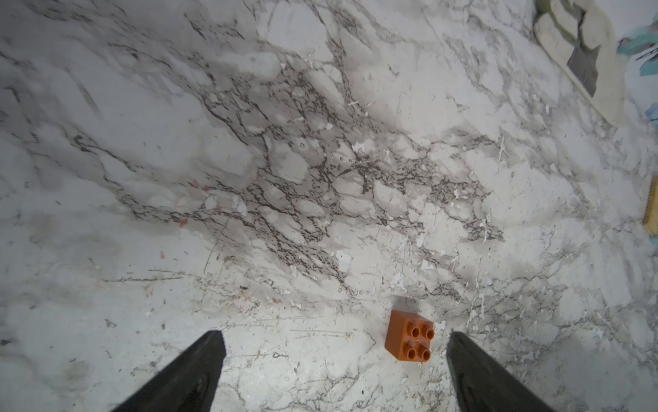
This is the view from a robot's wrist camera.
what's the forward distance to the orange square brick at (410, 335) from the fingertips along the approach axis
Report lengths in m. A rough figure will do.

The orange square brick at (410, 335): 0.06 metres.

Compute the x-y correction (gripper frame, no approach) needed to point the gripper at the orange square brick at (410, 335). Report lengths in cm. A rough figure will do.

Move 6 centimetres to the right and 8 centimetres down.

